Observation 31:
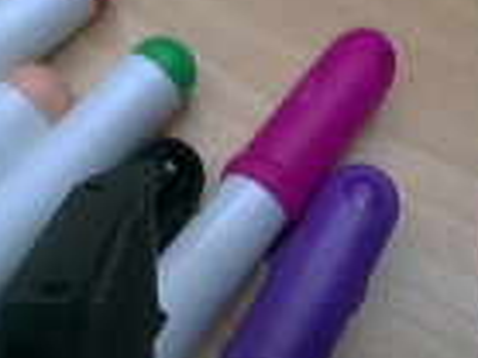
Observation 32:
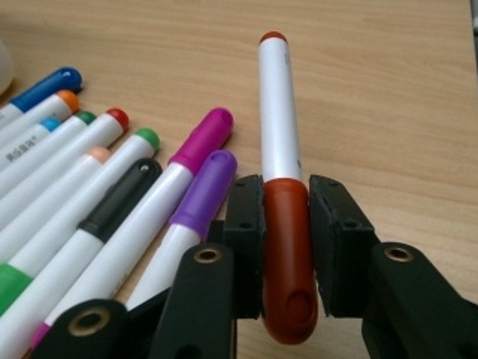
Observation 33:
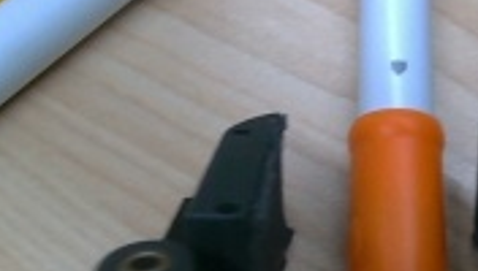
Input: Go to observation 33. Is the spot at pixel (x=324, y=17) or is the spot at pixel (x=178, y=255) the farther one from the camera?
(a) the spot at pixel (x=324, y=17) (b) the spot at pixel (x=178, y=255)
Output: a
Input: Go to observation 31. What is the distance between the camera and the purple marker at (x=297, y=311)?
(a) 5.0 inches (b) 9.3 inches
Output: a
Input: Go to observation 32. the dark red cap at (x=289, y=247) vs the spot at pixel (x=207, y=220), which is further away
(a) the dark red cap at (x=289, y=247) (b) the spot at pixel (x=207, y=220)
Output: b
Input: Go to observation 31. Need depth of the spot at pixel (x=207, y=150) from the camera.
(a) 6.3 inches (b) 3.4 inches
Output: a
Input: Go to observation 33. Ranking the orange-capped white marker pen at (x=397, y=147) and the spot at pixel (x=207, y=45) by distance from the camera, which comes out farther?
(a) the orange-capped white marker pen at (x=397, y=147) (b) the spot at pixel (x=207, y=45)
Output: b
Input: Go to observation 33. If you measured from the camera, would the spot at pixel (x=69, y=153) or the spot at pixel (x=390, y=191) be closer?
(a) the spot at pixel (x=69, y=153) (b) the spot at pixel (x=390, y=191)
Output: b
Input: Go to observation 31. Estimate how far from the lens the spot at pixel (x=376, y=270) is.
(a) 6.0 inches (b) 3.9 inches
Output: a
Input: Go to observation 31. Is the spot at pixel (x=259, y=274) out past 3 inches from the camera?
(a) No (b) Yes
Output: b
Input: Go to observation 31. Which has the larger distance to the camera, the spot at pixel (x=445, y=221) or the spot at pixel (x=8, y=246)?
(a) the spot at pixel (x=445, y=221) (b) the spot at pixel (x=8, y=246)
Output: a
